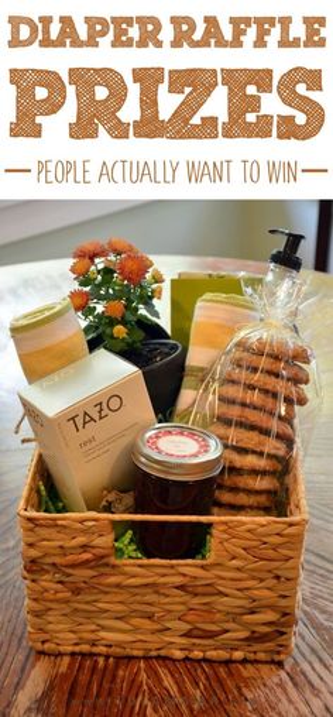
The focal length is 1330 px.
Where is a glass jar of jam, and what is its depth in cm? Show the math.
Location: (175, 487)
Endpoints: (168, 558), (181, 424)
Size in the image = √((181 − 168)² + (558 − 424)²) = 135 px
True size ≈ 10.7 cm
Depth = focal length × true size ÷ size in the image = 1330 × 10.7 ÷ 135 = 105.4 cm
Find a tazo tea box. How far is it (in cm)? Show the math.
Location: (89, 425)
Endpoints: (79, 510), (99, 350)
Size in the image = √((99 − 79)² + (510 − 350)²) = 161 px
True size ≈ 13.0 cm
Depth = focal length × true size ÷ size in the image = 1330 × 13.0 ÷ 161 = 107.4 cm
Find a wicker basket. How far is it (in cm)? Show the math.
Location: (162, 589)
Endpoints: (24, 577), (298, 592)
Size in the image = √((298 − 24)² + (592 − 577)²) = 274 px
True size ≈ 22.2 cm
Depth = focal length × true size ÷ size in the image = 1330 × 22.2 ÷ 274 = 107.8 cm
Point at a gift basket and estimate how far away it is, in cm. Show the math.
Location: (175, 491)
Endpoints: (91, 652), (298, 237)
Size in the image = √((298 − 91)² + (652 − 237)²) = 464 px
True size ≈ 37.7 cm
Depth = focal length × true size ÷ size in the image = 1330 × 37.7 ÷ 464 = 108.1 cm
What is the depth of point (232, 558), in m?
1.060
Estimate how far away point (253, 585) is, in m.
1.072
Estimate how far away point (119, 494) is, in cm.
111.2
